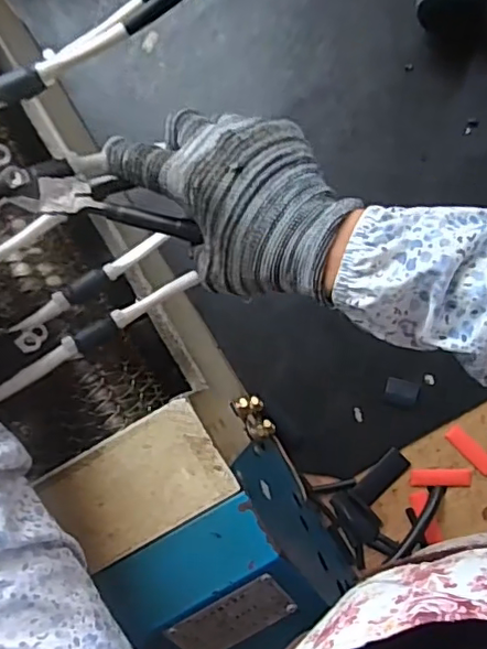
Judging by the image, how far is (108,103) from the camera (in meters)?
0.667

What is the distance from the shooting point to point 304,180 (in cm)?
35.7

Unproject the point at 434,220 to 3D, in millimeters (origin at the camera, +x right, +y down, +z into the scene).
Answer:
(100, -51, 327)

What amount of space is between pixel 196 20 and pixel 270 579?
1.675 ft

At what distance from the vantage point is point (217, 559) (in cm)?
38.8

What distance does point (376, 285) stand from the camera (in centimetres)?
32.7

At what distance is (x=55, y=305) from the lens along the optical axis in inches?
17.14

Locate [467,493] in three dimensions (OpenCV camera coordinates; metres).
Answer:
(0.231, 0.173, 0.594)

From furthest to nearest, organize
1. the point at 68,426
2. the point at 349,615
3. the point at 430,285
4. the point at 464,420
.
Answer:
the point at 464,420 → the point at 68,426 → the point at 430,285 → the point at 349,615

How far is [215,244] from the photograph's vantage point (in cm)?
36.0

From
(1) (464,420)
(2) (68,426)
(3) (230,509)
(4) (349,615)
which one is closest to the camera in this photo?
(4) (349,615)

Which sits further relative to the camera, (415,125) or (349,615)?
(415,125)

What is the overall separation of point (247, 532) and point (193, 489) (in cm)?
4.4

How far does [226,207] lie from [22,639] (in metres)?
0.243

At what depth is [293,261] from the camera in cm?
34.8

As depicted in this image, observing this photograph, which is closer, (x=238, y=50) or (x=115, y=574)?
(x=115, y=574)

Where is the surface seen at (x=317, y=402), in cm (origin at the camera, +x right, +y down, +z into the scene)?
(7.7, 8.2, 62.2)

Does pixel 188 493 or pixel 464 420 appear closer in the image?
pixel 188 493

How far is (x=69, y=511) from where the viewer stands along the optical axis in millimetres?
401

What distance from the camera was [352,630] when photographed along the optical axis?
23.2 cm

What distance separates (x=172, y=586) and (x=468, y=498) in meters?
0.343

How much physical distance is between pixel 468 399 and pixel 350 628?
1.334 ft

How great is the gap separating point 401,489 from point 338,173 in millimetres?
315
